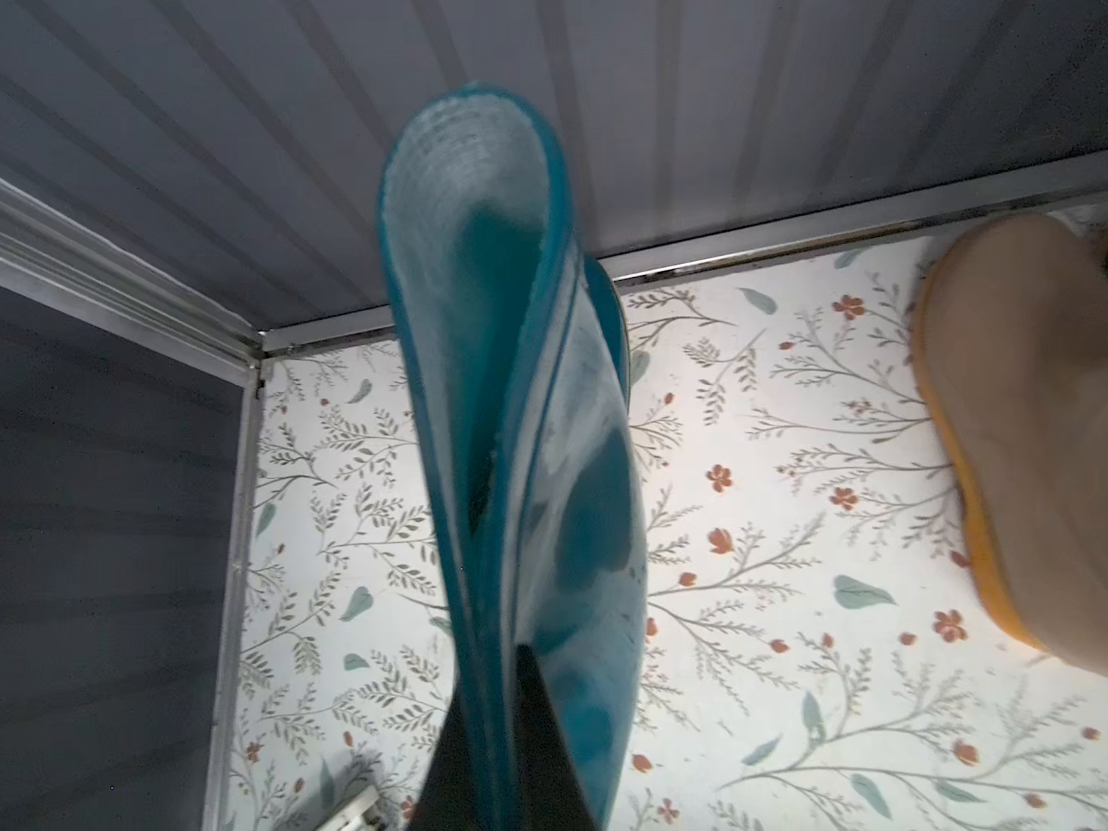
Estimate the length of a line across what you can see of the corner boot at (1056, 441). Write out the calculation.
Real size ≈ 22.6 cm
Endpoints: (1056, 221), (1056, 654)
Apparent size = 654 - 221 = 433 px
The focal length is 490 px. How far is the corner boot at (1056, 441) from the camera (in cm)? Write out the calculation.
Depth = focal length × real size / apparent size = 490 × 22.6 / 433 = 25.6 cm
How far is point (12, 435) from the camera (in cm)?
33.7
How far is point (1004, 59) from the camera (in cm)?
27.7
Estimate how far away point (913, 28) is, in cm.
25.7
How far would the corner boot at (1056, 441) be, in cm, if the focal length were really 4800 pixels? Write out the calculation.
Depth = focal length × real size / apparent size = 4800 × 22.6 / 433 = 250.5 cm
